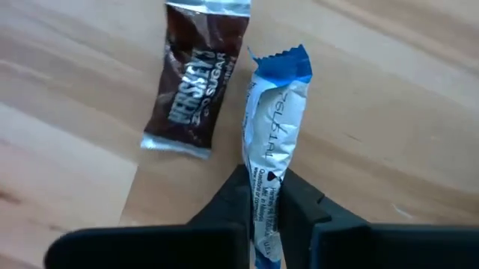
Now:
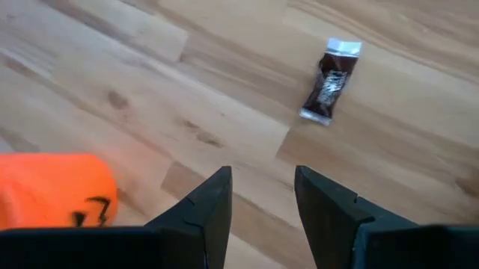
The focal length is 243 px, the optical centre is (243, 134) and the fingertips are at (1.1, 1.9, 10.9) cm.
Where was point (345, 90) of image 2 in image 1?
[230, 92]
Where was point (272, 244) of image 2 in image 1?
out of view
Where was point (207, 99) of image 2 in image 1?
out of view
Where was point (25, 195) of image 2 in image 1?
out of view
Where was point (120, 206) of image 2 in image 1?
out of view
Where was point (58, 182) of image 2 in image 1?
out of view
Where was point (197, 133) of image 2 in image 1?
out of view
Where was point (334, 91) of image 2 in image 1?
[203, 98]
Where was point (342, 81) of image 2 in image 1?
[217, 75]
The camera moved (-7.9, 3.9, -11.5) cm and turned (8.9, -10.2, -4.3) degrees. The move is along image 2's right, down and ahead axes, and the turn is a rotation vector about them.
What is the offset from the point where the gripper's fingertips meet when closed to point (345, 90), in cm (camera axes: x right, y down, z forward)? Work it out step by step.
In image 1: (230, 92)
Lens distortion: small
Without the rotation = (230, 92) rotated by (-8.9, 10.2, 4.3) degrees = (275, 131)
Disparity in x = 275 - 345 = -70 px
Pixels from centre = 275 - 243 = 32 px
Depth = (focal length · move right - pixels from centre · move ahead) / disparity = (243 · (-7.9) - 32 · (-11.5)) / (-70) = (-1919.7 - (-368)) / (-70) = -1551.7 / (-70) = 22.2 cm
Right of the camera = (x - centre x) · depth / focal length = (345 - 243) · 22.2 / 243 = 9.3 cm
Down from the camera = (y - centre y) · depth / focal length = (90 - 134) · 22.2 / 243 = -4.0 cm
From the fingertips = (right, down, depth) - fingertips = (9.3, -4.0, 22.2) - (1.1, 1.9, 10.9) = (8.2, -5.9, 11.3) cm
Between the fingers? no
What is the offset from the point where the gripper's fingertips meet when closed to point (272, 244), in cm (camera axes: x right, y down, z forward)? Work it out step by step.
In image 1: out of view, so can't triangulate
Depth ≈ 25.4 cm
Right of the camera = (x - centre x) · depth / focal length = (272 - 243) · 25.4 / 243 = 3.0 cm
Down from the camera = (y - centre y) · depth / focal length = (244 - 134) · 25.4 / 243 = 11.5 cm
From the fingertips = (right, down, depth) - fingertips = (3.0, 11.5, 25.4) - (1.1, 1.9, 10.9) = (1.9, 9.6, 14.5) cm
Between the fingers? no
